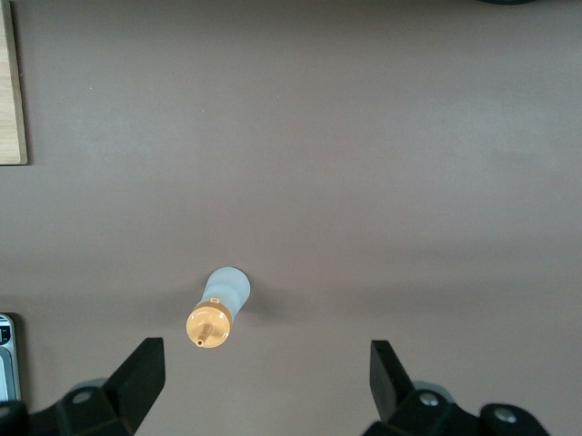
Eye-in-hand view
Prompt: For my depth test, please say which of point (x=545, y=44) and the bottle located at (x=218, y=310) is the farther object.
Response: point (x=545, y=44)

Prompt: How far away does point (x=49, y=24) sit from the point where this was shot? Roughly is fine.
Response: 53 cm

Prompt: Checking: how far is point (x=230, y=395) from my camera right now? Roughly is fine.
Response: 60 cm

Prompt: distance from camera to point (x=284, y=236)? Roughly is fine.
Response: 57 cm

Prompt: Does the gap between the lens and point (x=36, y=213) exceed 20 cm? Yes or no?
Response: yes

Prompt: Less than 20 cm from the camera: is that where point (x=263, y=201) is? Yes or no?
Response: no

